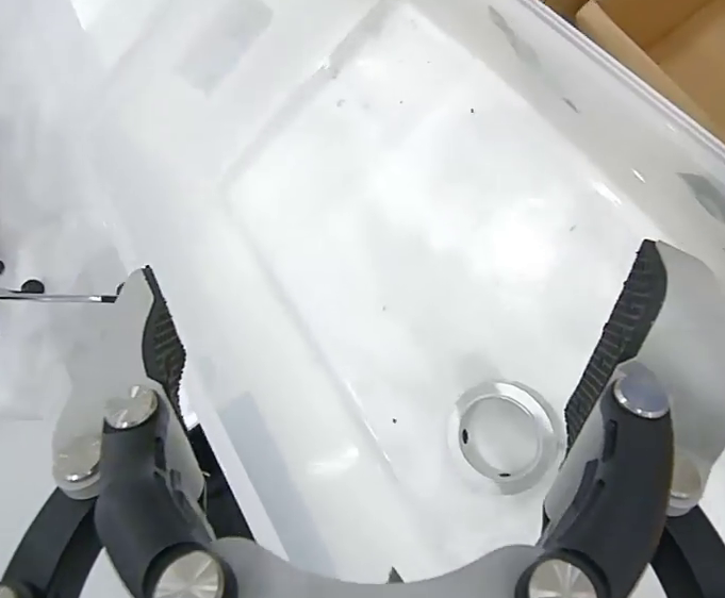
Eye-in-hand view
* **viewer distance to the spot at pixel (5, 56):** 2014mm
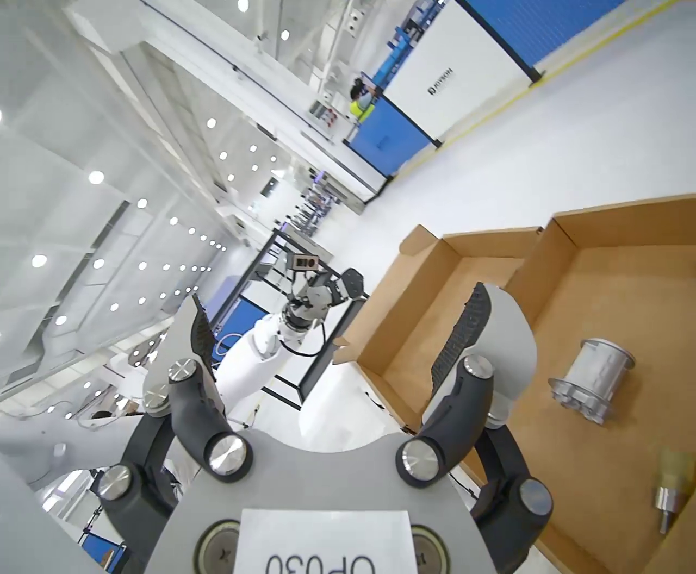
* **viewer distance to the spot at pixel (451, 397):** 74mm
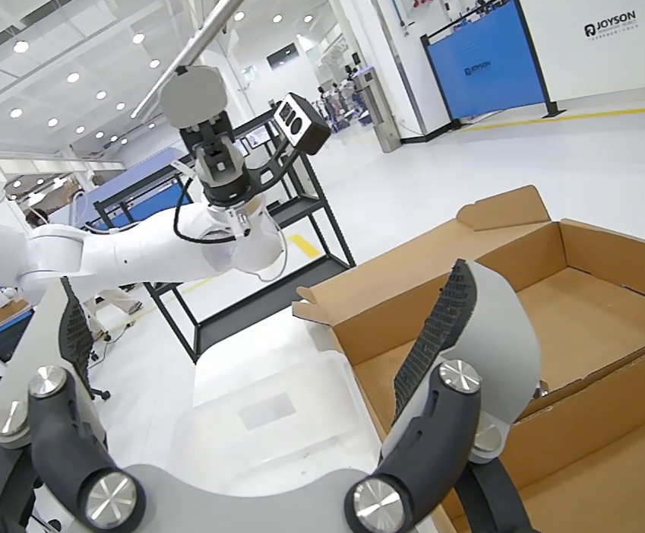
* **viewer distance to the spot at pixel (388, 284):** 591mm
